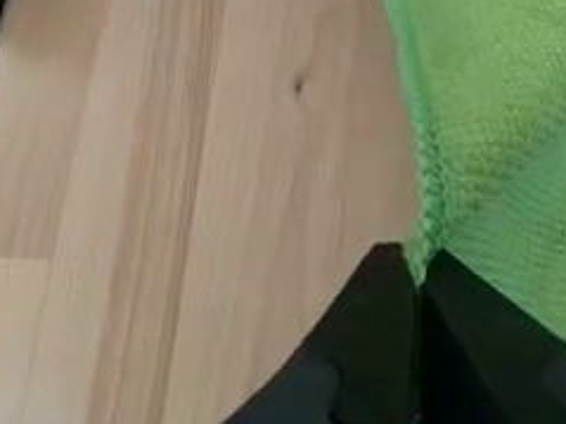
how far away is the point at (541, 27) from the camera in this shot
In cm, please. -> The point at (541, 27) sits about 17.2 centimeters away.
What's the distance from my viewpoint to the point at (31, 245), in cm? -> Approximately 25.6 centimeters.
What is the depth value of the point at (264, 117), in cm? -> Depth: 23.6 centimeters.
